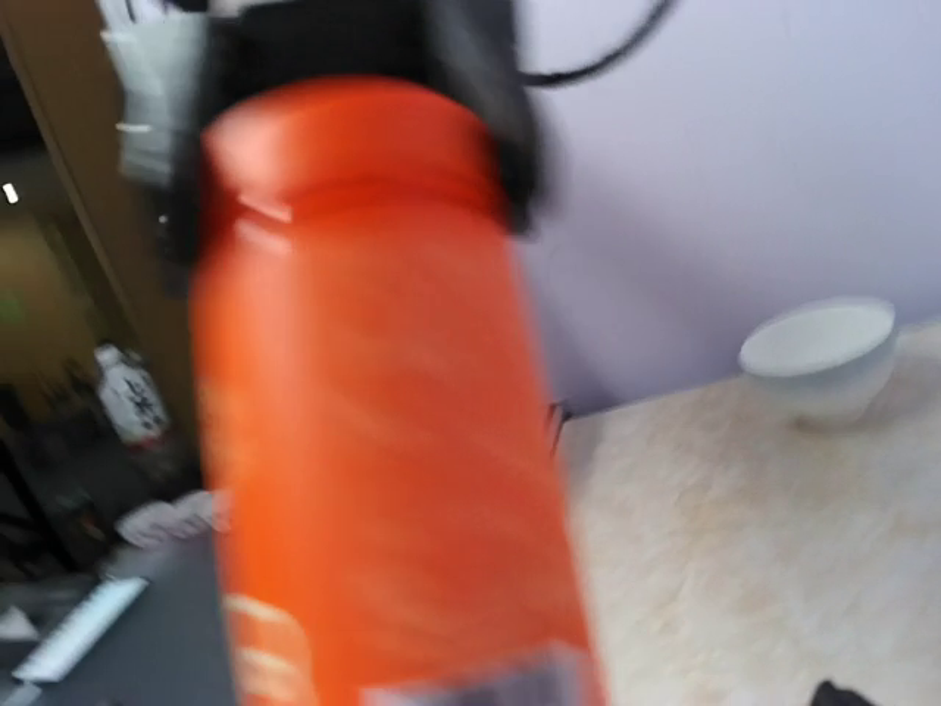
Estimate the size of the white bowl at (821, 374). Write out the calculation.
Real span: about 11.2 cm
Edge pixels: (740, 361), (893, 361)
Span in the image = 893 - 740 = 153 px
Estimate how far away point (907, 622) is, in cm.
32.9
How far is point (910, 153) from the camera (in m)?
0.606
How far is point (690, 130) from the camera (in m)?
0.656
